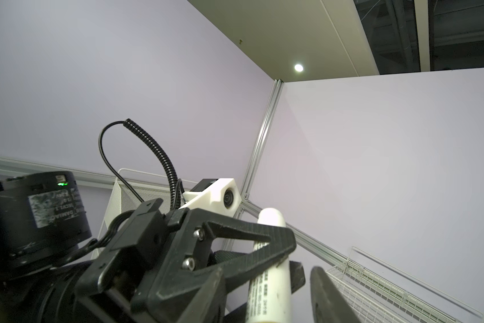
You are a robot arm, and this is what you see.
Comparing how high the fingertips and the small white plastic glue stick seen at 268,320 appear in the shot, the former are higher.
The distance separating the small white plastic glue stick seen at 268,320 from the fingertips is 16 millimeters.
